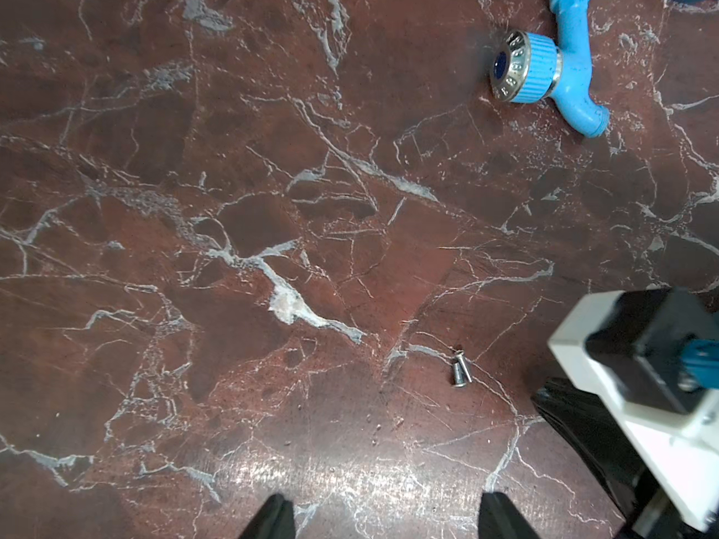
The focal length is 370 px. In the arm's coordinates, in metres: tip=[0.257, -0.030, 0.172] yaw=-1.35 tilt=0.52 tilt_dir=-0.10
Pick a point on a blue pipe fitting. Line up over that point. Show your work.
Blue pipe fitting: pixel (539, 69)
Going straight down, the gripper lands at: (343, 384)
Error right in the picture: about 0.119 m
Error up in the picture: about 0.189 m
Picture right, in the arm's axes = (cos(yaw), sin(yaw)) = (cos(-1.35), sin(-1.35)) = (0.219, -0.976)
Picture up, in the arm's axes = (-sin(yaw), cos(yaw)) = (0.976, 0.219)
Move = error right * picture right + error up * picture up = 0.119 * (0.219, -0.976) + 0.189 * (0.976, 0.219) = (0.211, -0.075) m
New position = tip + move = (0.257, -0.030) + (0.211, -0.075) = (0.468, -0.105) m
Distance to move = sqrt(0.211^2 + (-0.075)^2) = 0.224 m
Already lined up (within 0.02 m)? 0.224 >= 0.02, so no
